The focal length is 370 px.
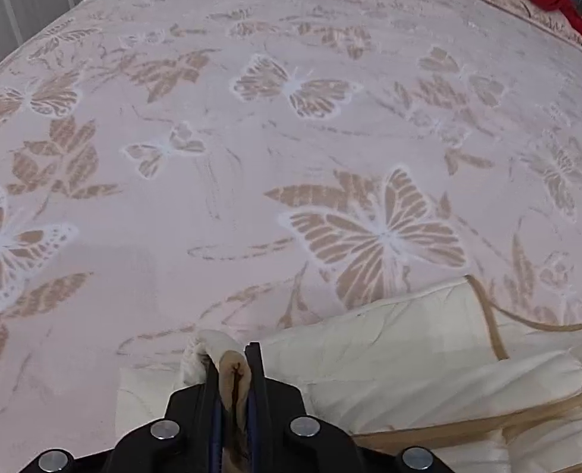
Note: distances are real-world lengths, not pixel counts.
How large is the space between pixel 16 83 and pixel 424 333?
49.1cm

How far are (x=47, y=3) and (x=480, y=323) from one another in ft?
5.39

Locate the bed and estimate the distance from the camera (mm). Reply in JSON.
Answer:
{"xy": [175, 143], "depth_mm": 281}

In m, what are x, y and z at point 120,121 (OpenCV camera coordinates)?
(-0.150, -0.107, 0.293)

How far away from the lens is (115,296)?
0.20m

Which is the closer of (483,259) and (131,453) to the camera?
(131,453)

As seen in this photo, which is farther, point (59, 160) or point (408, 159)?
point (408, 159)

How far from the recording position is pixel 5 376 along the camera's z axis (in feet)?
0.49

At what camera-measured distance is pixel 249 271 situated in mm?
221

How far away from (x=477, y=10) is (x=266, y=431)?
1106 millimetres

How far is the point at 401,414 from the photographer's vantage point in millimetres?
157

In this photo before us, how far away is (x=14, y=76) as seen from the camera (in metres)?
0.34

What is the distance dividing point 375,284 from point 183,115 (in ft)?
0.71

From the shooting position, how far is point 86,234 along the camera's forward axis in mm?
219

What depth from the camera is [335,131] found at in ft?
1.03

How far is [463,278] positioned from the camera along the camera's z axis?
0.758ft

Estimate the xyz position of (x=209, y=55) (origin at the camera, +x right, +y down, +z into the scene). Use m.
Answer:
(-0.087, -0.213, 0.384)
